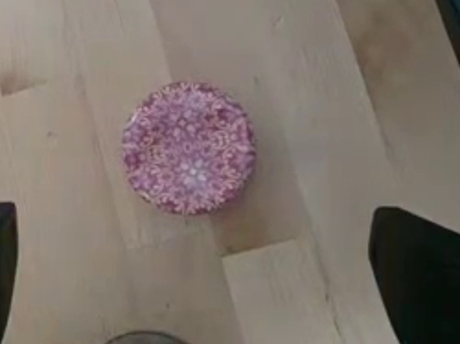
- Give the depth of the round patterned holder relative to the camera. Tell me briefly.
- The range from the camera to the round patterned holder is 273 mm.
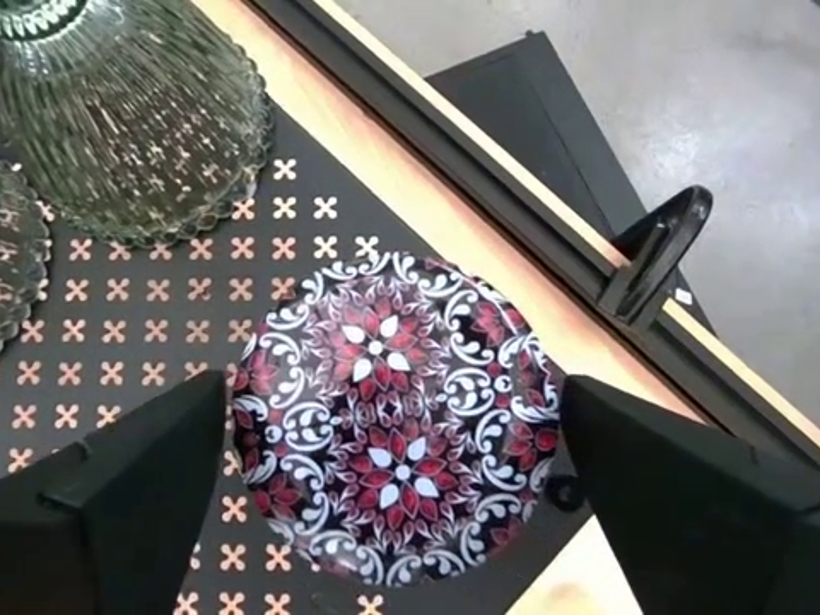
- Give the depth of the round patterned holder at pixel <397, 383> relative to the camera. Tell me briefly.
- The range from the camera to the round patterned holder at pixel <397, 383> is 100 mm.
